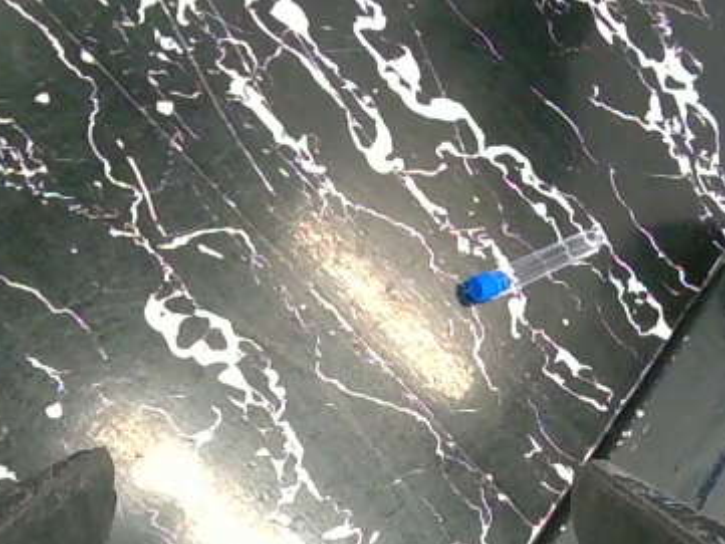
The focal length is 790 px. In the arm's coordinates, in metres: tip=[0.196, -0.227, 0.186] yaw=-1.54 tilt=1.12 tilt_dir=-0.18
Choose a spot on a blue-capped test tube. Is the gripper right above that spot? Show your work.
Blue-capped test tube: pixel (489, 286)
Going straight down, the gripper lands at: (168, 505)
Offset right in the image ≈ 0.141 m
Offset up in the image ≈ 0.107 m
Image right, in the arm's axes = (cos(yaw), sin(yaw)) = (cos(-1.54), sin(-1.54)) = (0.031, -1.000)
Image up, in the arm's axes = (-sin(yaw), cos(yaw)) = (1.000, 0.031)
Move = offset right × image right + offset up × image up = 0.141 × (0.031, -1.000) + 0.107 × (1.000, 0.031) = (0.111, -0.138) m
New position = tip + move = (0.196, -0.227) + (0.111, -0.138) = (0.307, -0.365) m
Distance to move = √(0.111² + (-0.138)²) = 0.177 m
Lined up (within 0.02 m)? 0.177 ≥ 0.02, so no
